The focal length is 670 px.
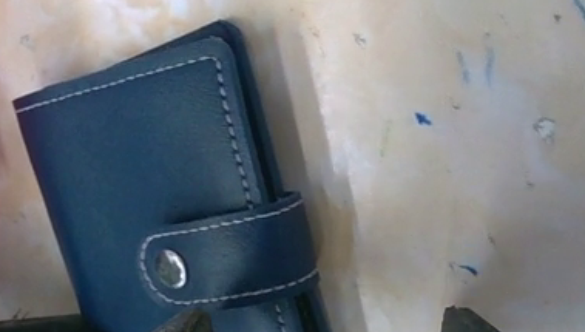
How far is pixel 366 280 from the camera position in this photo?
0.518 feet

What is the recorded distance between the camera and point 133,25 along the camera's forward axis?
7.10 inches

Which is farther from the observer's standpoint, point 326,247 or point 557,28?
point 326,247

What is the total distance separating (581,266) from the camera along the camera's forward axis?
0.428 ft

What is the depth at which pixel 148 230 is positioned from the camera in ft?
0.558

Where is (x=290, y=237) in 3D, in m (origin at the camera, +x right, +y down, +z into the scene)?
(0.000, 0.016, 0.149)

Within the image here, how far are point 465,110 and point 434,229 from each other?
0.090 ft

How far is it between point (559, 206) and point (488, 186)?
15mm

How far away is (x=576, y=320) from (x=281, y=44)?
90 mm

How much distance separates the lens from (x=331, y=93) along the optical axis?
15.4cm

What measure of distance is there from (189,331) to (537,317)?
0.239 ft

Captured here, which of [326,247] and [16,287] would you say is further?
[16,287]

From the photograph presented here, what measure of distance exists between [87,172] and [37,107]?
0.89 inches

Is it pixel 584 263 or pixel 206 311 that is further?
pixel 206 311

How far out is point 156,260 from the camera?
0.162 metres

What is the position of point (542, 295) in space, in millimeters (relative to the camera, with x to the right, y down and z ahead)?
(53, 27, 136)

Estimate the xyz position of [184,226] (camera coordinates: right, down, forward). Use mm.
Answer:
(-25, 14, 158)

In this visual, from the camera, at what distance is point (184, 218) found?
0.535ft

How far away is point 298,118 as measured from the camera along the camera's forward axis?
159 millimetres

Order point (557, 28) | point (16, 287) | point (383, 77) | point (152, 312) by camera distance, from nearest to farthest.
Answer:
point (557, 28) → point (383, 77) → point (152, 312) → point (16, 287)

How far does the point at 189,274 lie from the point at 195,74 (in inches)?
1.81

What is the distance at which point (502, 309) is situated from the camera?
0.463 ft

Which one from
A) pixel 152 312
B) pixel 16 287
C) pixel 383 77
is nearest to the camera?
pixel 383 77
